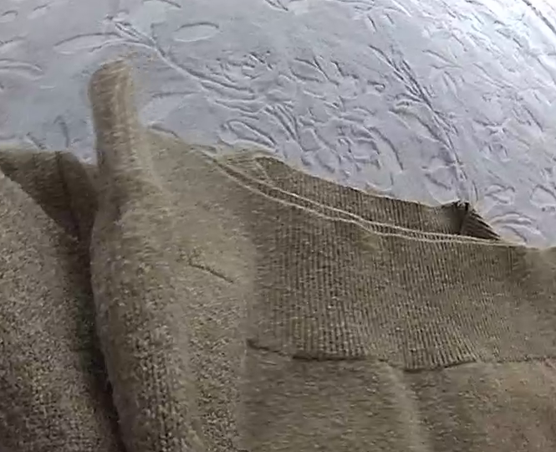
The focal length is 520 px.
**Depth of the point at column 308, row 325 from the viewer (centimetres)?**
Around 19.9 centimetres

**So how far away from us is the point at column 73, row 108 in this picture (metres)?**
Around 0.234 metres

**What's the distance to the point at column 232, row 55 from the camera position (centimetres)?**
Around 29.4 centimetres

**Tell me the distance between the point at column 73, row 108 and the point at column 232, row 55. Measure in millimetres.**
Around 102 millimetres

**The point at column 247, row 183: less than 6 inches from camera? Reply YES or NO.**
NO

